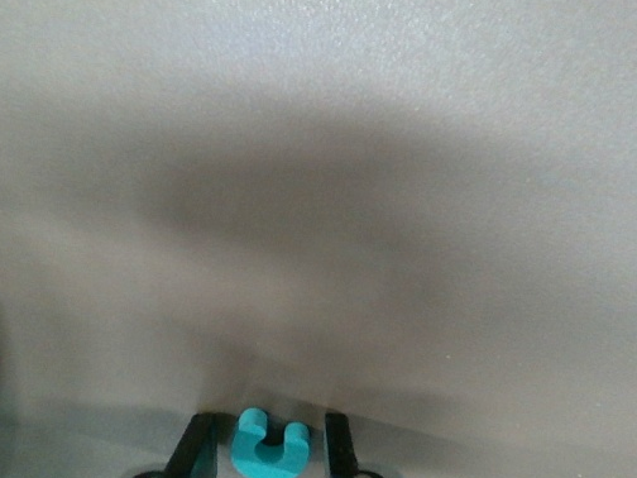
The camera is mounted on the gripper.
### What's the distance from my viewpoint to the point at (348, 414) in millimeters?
around 153 mm

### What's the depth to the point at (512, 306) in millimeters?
around 142 mm

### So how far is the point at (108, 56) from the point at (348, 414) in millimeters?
around 123 mm

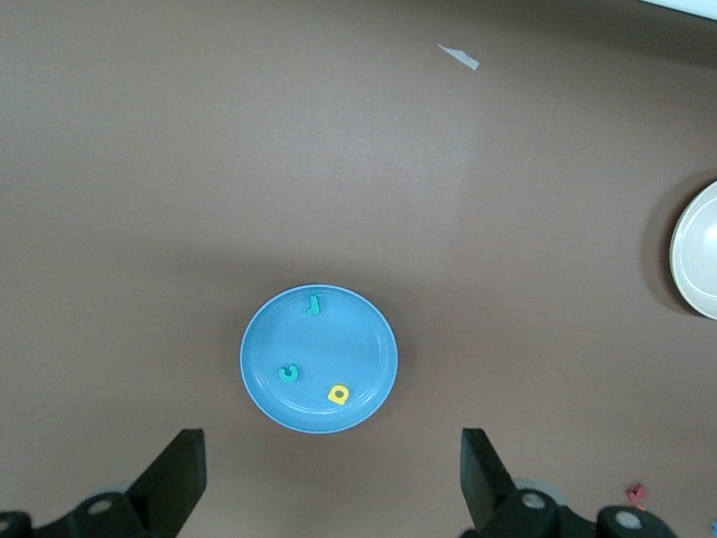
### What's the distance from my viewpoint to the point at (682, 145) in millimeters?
around 547 mm

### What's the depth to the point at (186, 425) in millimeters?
around 582 mm

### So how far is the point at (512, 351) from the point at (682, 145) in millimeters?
around 339 mm

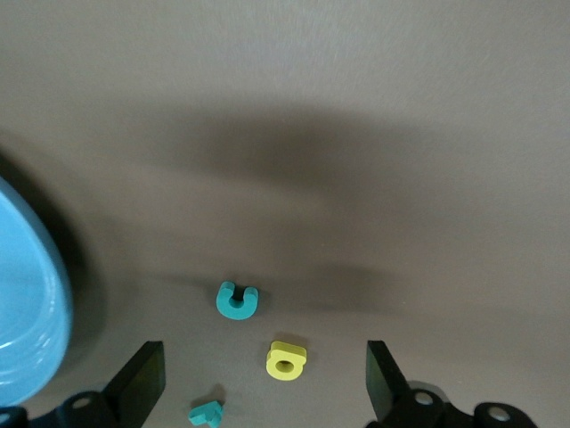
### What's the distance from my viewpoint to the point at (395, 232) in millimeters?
around 194 mm

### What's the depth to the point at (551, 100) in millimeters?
around 166 mm

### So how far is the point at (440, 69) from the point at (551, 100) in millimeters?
around 58 mm

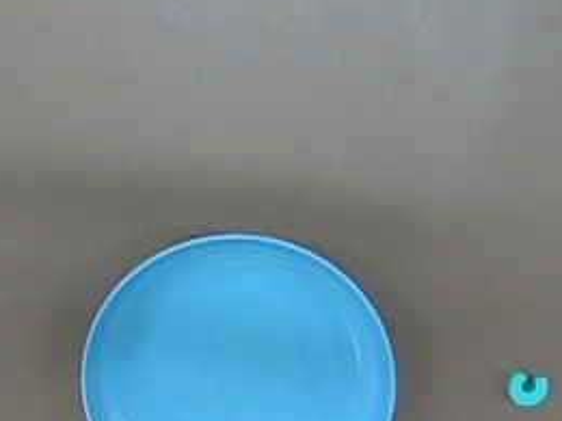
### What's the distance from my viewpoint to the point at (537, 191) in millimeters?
around 531 mm

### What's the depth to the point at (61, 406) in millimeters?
around 552 mm

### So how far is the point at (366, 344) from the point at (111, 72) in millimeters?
around 233 mm

